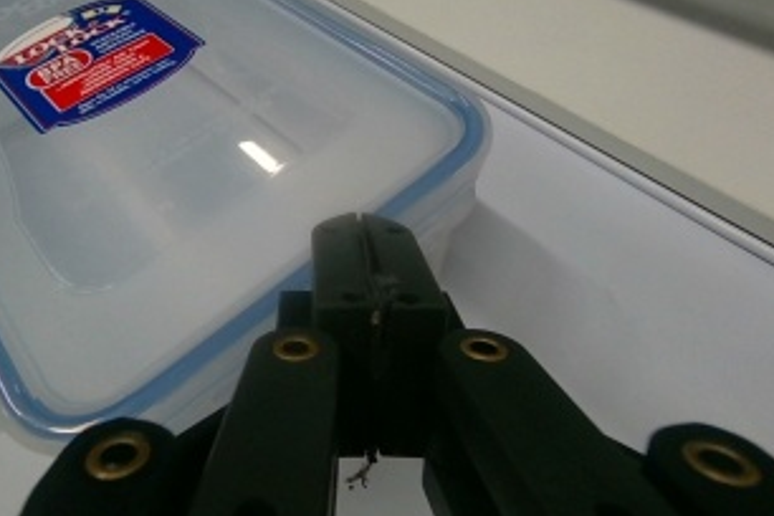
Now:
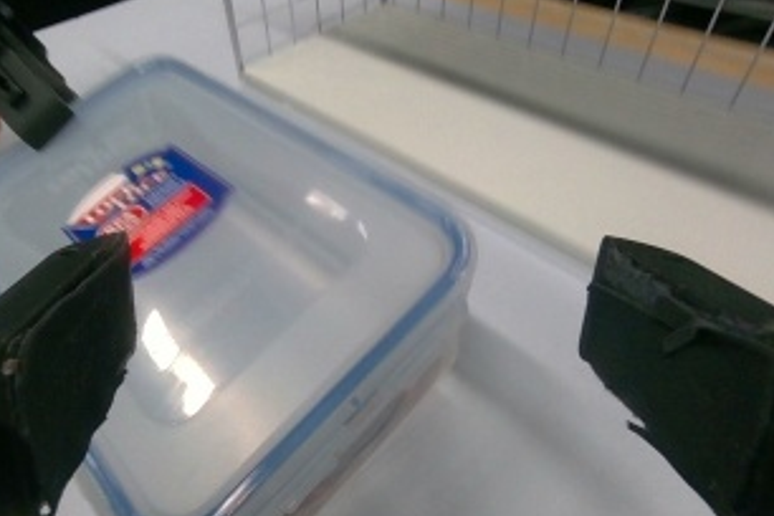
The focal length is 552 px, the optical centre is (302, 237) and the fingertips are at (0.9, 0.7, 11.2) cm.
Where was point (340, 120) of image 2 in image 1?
out of view
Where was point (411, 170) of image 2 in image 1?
[410, 40]
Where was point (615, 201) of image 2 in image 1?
[649, 74]
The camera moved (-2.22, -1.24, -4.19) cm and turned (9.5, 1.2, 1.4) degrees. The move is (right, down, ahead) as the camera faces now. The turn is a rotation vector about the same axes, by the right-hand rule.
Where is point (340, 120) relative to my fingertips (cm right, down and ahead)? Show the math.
Same point in image 1: out of view, so can't triangulate
Estimated depth ≈ 34.0 cm
Right of the camera = (x - centre x) · depth / focal length = (340 - 302) · 34.0 / 552 = 2.3 cm
Down from the camera = (y - centre y) · depth / focal length = (120 - 237) · 34.0 / 552 = -7.2 cm
Offset = (right, down, depth) - fingertips = (2.3, -7.2, 34.0) - (0.9, 0.7, 11.2) = (1.4, -7.9, 22.8) cm
Would the fingertips close on that exact spot? no
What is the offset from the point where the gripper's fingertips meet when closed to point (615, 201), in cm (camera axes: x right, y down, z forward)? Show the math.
Same point in image 1: (649, 74)
Lens distortion: small
Corrected for the turn = (649, 74) rotated by (-9.5, -1.2, -1.4) degrees = (619, 163)
Parallax in y = 163 - 201 = -38 px
Pixels from centre = 163 - 237 = -74 px
Depth = (focal length · move down - pixels from centre · move ahead) / parallax = (552 · (-1.24) - (-74) · (-4.19)) / (-38) = (-684.48 - 310.06) / (-38) = -994.54 / (-38) = 26.2 cm
Right of the camera = (x - centre x) · depth / focal length = (615 - 302) · 26.2 / 552 = 14.9 cm
Down from the camera = (y - centre y) · depth / focal length = (201 - 237) · 26.2 / 552 = -1.7 cm
Offset = (right, down, depth) - fingertips = (14.9, -1.7, 26.2) - (0.9, 0.7, 11.2) = (14.0, -2.4, 15.0) cm
Would the fingertips close on that exact spot? no
